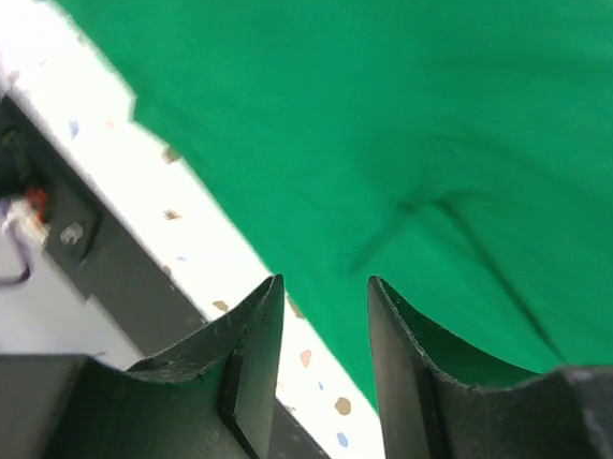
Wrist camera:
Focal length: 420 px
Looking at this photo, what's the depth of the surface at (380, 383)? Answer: It's about 11.3 cm away.
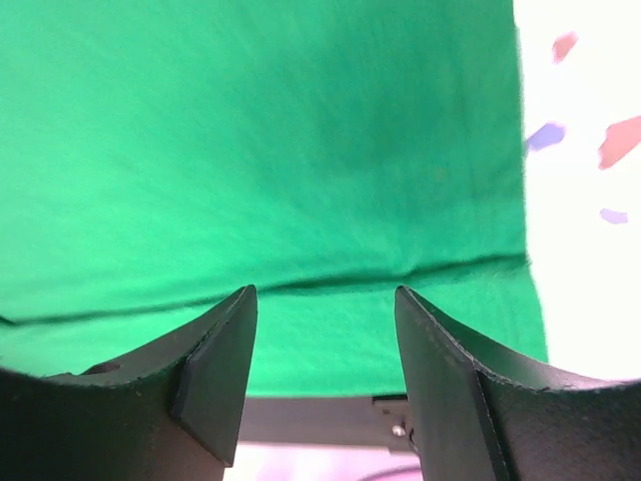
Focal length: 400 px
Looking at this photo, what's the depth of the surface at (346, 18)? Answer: It's about 13.0 cm away.
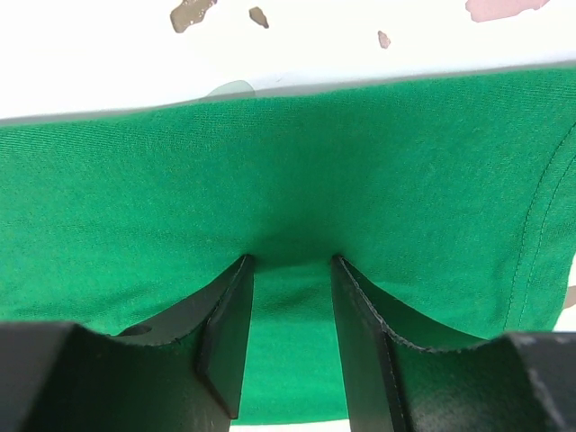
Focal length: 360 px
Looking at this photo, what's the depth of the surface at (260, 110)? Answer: It's about 10.9 cm away.
